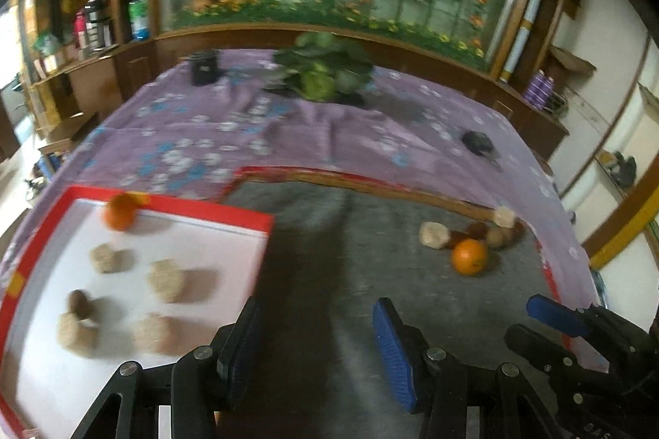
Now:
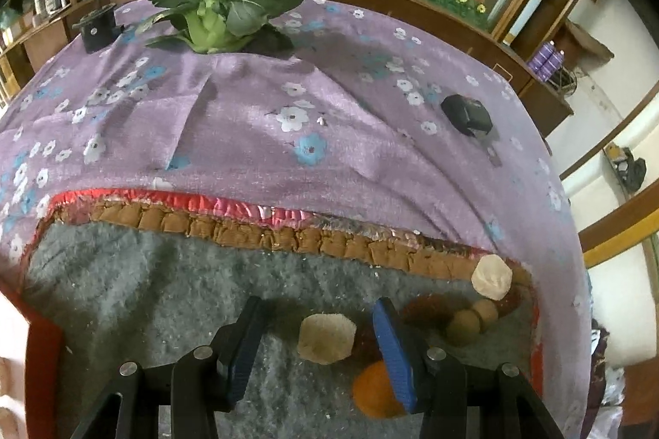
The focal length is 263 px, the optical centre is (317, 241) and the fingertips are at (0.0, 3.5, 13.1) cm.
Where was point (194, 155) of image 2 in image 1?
[339, 157]
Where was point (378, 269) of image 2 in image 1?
[448, 211]
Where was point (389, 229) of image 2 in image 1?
[449, 196]
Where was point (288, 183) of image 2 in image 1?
[397, 174]
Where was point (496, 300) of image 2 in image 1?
[509, 227]
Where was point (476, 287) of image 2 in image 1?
[496, 222]
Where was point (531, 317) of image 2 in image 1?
[536, 246]
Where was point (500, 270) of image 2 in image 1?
[507, 213]
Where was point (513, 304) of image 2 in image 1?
[521, 234]
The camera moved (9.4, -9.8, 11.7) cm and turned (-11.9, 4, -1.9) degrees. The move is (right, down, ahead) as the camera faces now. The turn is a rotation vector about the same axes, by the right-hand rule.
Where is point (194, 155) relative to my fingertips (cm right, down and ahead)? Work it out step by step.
Same point in image 1: (339, 157)
Lens distortion: too large to triangulate
Depth ≈ 15.4 cm
Right of the camera ≈ -8.2 cm
Down from the camera ≈ -5.7 cm
Offset = (right, down, depth) − fingertips = (-8.2, -5.7, 15.4) − (0.0, 3.5, 13.1) = (-8.2, -9.2, 2.3) cm
Between the fingers? no
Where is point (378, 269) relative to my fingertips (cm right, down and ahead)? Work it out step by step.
Same point in image 1: (448, 211)
Lens distortion: small
Corrected for the turn = (448, 211) rotated by (11.9, -4, 1.9) degrees = (433, 160)
Parallax in y = 160 − 269 = -109 px
Pixels from centre = 160 − 241 = -81 px
Depth = (focal length × move down − pixels from centre × move ahead) ÷ parallax = (263 × (-9.8) − (-81) × 11.7) ÷ (-109) = (-2577.4 − (-947.7)) ÷ (-109) = -1629.7 ÷ (-109) = 15.0 cm
Right of the camera = (x − centre x) × depth ÷ focal length = (378 − 317) × 15.0 ÷ 263 = 3.5 cm
Down from the camera = (y − centre y) × depth ÷ focal length = (269 − 241) × 15.0 ÷ 263 = 1.6 cm
Offset = (right, down, depth) − fingertips = (3.5, 1.6, 15.0) − (0.0, 3.5, 13.1) = (3.5, -1.9, 1.9) cm
Between the fingers? no
